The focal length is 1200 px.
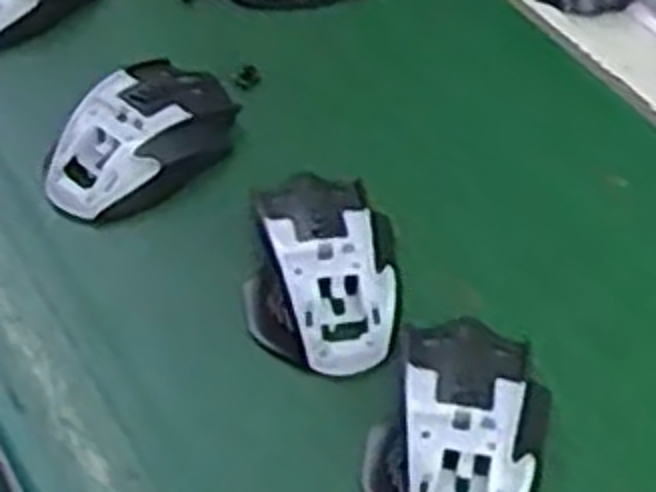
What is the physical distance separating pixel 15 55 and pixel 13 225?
0.475ft

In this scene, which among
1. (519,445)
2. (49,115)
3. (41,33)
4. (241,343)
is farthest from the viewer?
(41,33)

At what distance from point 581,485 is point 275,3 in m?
0.373

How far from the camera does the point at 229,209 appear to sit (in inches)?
25.19

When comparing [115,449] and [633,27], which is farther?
[633,27]

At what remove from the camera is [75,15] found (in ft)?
2.424

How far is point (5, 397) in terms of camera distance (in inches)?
22.34

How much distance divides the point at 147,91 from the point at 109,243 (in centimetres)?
8.8

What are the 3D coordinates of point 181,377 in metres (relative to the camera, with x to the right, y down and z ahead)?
(-0.070, 0.062, 0.575)

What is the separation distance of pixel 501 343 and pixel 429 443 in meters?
0.075

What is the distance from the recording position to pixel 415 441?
52.4 cm

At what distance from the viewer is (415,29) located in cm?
75.2

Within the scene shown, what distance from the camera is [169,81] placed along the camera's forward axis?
2.185 ft

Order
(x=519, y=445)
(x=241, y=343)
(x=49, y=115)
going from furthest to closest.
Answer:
1. (x=49, y=115)
2. (x=241, y=343)
3. (x=519, y=445)

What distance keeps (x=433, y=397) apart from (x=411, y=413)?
12 mm

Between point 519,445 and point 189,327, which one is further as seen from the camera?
point 189,327

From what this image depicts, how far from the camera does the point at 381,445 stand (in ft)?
1.800

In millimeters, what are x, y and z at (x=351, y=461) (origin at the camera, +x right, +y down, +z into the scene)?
(10, 96, 544)

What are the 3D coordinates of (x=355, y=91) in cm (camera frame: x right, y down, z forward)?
(1.6, -9.1, 70.3)

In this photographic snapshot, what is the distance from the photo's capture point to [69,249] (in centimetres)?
62.4

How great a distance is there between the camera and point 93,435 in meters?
0.550

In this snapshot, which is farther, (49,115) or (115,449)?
(49,115)
